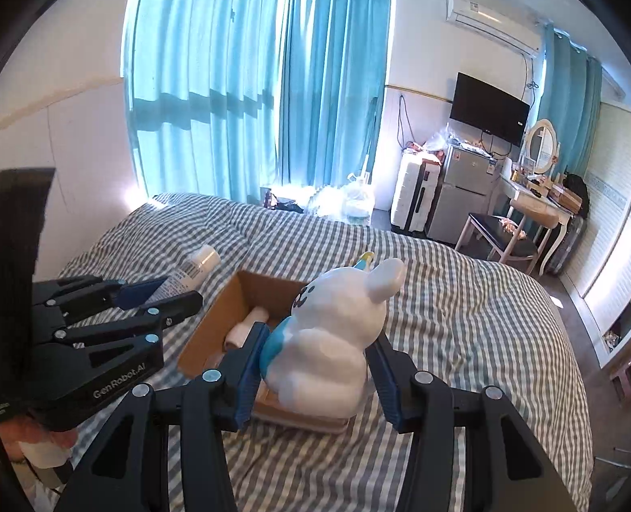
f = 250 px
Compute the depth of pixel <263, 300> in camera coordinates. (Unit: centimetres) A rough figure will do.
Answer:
42 centimetres
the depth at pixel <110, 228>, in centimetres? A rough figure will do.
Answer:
69 centimetres
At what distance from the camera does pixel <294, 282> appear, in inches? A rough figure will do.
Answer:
15 inches
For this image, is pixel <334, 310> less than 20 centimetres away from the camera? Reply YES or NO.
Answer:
YES
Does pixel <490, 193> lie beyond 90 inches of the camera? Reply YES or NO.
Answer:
NO
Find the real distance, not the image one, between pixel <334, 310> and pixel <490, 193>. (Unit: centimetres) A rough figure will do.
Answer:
222 centimetres
